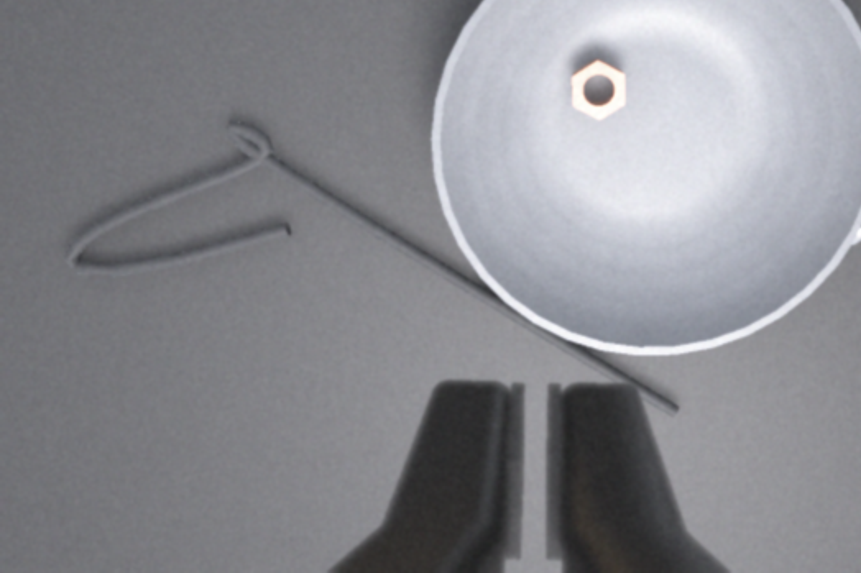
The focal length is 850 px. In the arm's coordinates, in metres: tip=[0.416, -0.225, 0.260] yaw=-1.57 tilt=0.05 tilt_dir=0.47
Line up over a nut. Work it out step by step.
Nut: pixel (610, 102)
Where the gripper would land: (554, 100)
Gap right in the picture: about 0.021 m
Gap up in the picture: about 0.001 m
Picture right, in the arm's axes = (cos(yaw), sin(yaw)) = (cos(-1.57), sin(-1.57)) = (0.001, -1.000)
Picture up, in the arm's axes = (-sin(yaw), cos(yaw)) = (1.000, 0.001)
Move = gap right * picture right + gap up * picture up = 0.021 * (0.001, -1.000) + 0.001 * (1.000, 0.001) = (0.001, -0.021) m
Goal = tip + move = (0.416, -0.225) + (0.001, -0.021) = (0.417, -0.246) m
Length of the move = sqrt(0.001^2 + (-0.021)^2) = 0.021 m
Lined up already (within 0.02 m)? 0.021 >= 0.02, so no
